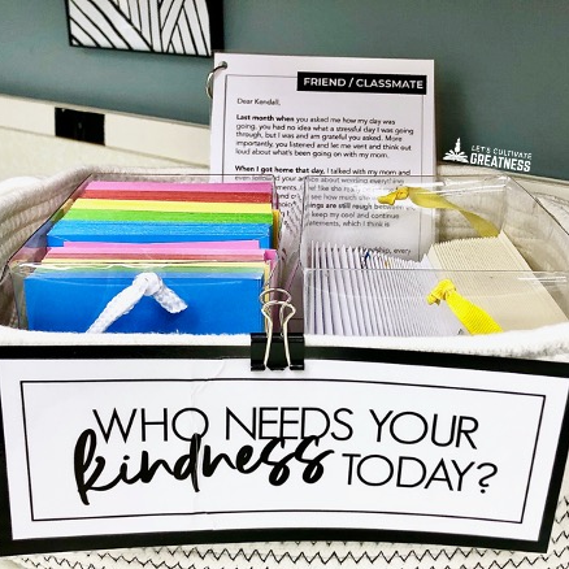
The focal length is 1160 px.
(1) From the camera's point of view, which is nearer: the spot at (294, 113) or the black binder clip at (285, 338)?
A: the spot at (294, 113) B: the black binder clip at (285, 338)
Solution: B
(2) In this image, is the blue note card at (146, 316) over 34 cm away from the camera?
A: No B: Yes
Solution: B
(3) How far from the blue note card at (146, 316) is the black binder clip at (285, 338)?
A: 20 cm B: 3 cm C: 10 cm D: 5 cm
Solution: C
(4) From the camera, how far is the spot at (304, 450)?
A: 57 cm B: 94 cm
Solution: A
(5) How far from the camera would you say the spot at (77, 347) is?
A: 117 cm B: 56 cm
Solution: B
